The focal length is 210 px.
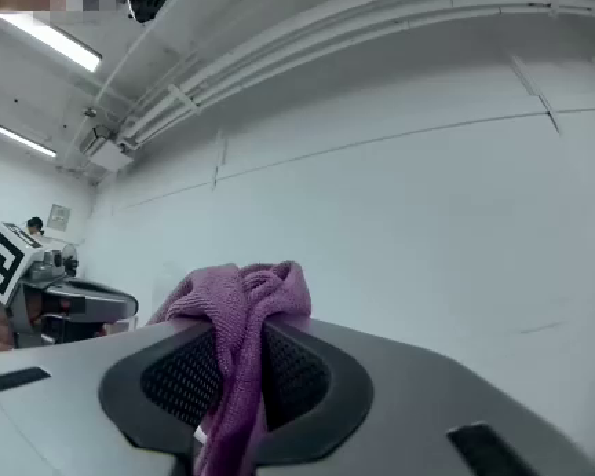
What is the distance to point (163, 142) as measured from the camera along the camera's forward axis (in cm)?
233.1

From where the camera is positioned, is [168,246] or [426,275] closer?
[426,275]

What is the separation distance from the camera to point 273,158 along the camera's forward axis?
1.46 m

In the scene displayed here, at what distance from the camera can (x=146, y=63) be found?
57.60 inches

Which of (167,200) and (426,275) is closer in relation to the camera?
(426,275)

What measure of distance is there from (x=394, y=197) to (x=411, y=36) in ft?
4.74

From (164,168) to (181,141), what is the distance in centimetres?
41.0

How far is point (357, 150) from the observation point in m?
1.22

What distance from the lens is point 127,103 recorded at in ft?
5.93

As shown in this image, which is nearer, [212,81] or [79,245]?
[212,81]

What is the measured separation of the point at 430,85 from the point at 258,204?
1434 millimetres

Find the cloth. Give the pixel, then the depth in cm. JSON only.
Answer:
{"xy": [233, 337], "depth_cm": 8.9}

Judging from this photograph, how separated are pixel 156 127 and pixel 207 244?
4.574 feet

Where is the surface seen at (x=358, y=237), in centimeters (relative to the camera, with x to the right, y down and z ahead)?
(32.8, 0.0, 113.3)

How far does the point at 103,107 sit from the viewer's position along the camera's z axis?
158.2 cm

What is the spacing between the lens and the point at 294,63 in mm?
1133

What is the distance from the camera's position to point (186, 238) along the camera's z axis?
1.67m

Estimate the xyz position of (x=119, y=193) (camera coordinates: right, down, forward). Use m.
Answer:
(-2.953, -0.673, 2.619)
